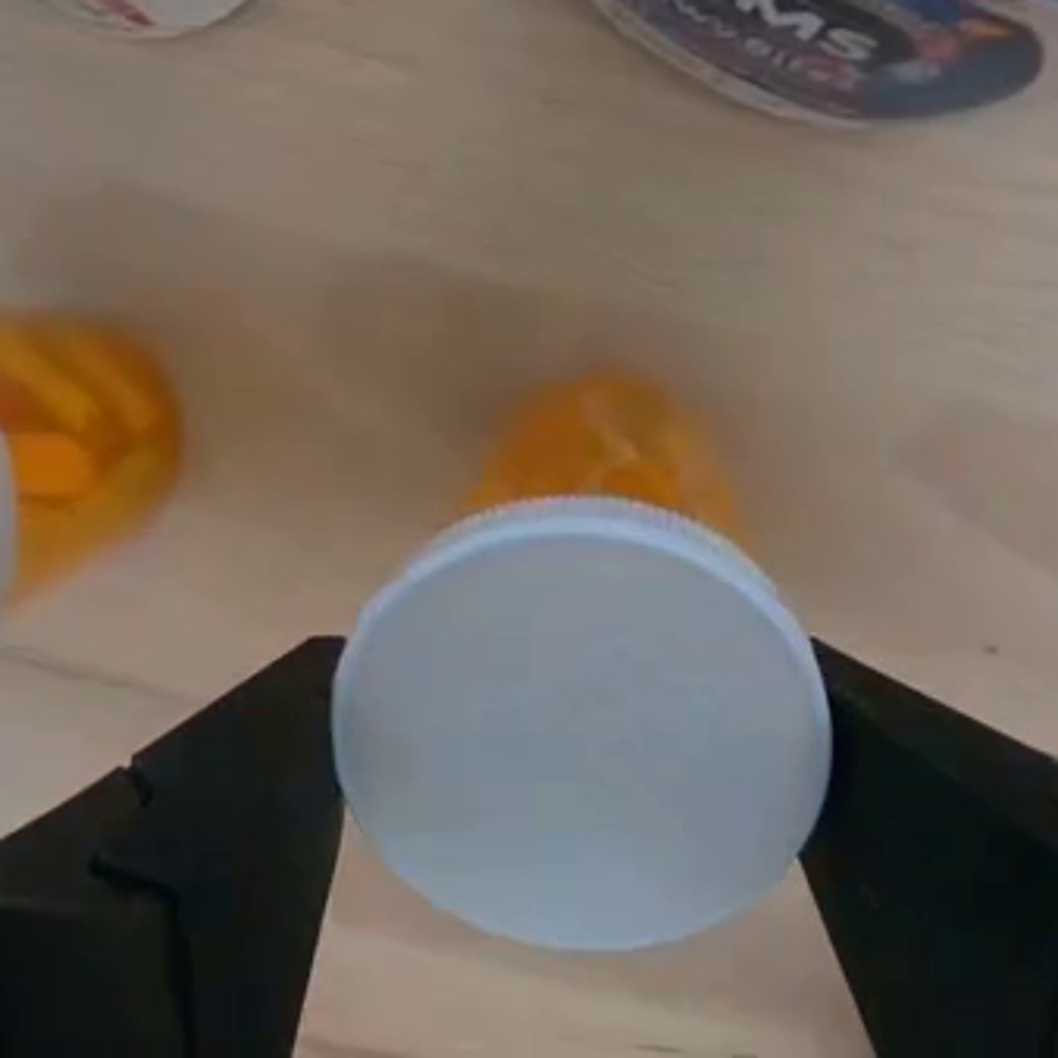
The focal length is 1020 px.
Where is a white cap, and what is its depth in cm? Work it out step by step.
Position in the image: (583, 712)
Edges: (582, 499), (582, 946)
Apparent span = 946 - 499 = 447 px
True span ≈ 4.4 cm
Distance from the camera = focal length · true span / apparent span = 1020 · 4.4 / 447 = 10.0 cm
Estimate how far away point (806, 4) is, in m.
0.104
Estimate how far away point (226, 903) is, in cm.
6.7
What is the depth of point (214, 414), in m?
0.163
